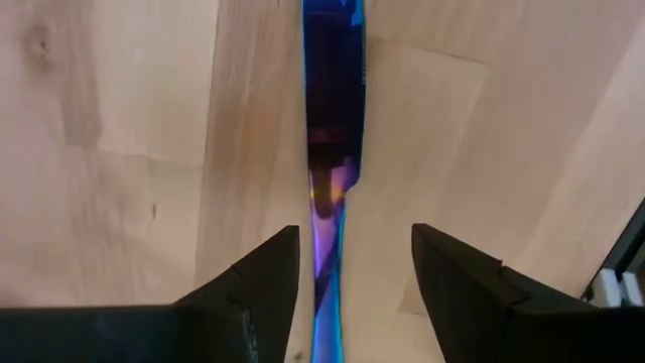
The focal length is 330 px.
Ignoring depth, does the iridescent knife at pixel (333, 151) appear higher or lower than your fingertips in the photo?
higher
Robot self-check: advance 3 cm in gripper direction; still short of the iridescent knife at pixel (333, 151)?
no
